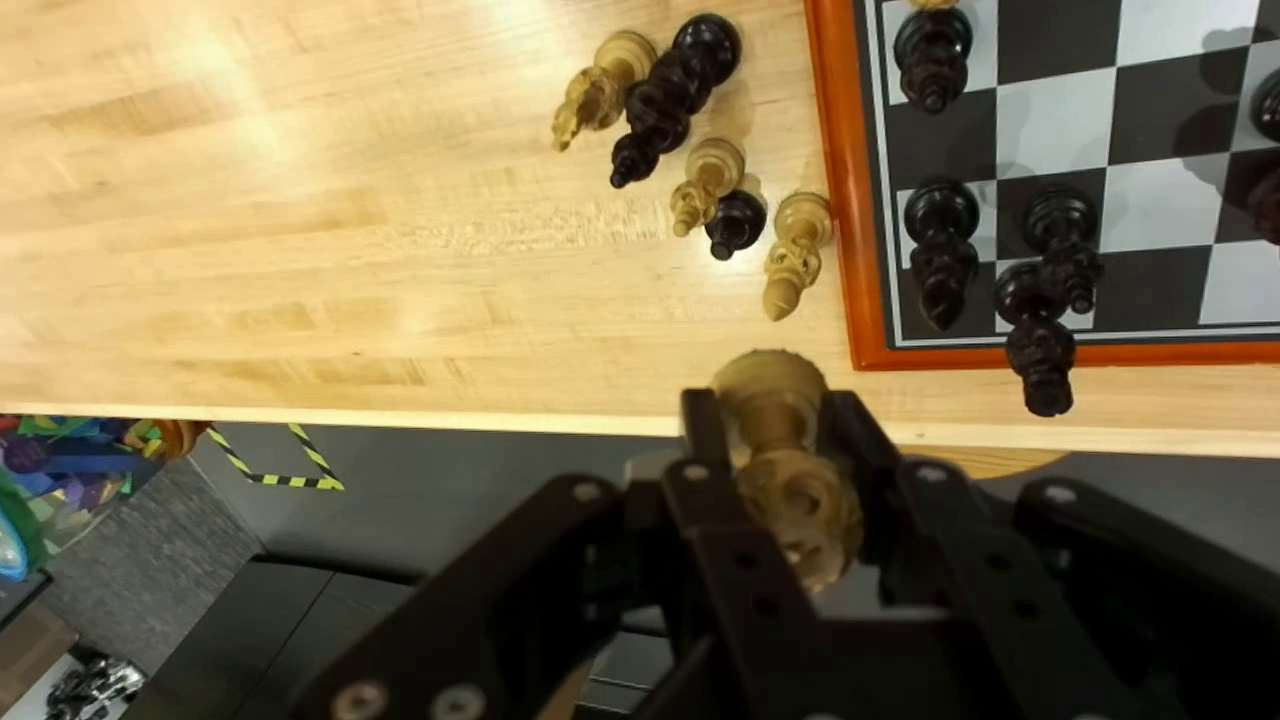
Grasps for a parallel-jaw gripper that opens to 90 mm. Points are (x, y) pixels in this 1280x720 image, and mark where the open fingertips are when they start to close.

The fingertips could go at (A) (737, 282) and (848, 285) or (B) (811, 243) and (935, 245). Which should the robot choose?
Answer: A

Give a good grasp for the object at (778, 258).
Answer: [[748, 249], [830, 305]]

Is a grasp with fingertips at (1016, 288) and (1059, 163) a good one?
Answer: No

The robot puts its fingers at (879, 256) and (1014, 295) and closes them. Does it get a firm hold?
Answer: Yes

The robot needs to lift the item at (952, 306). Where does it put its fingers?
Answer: [[920, 325], [970, 211]]

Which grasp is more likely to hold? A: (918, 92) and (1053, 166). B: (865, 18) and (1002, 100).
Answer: B

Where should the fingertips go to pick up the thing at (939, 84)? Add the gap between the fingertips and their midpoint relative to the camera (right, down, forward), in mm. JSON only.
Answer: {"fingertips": [[871, 65], [1000, 55]], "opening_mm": 44, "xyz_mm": [106, -109, 266]}

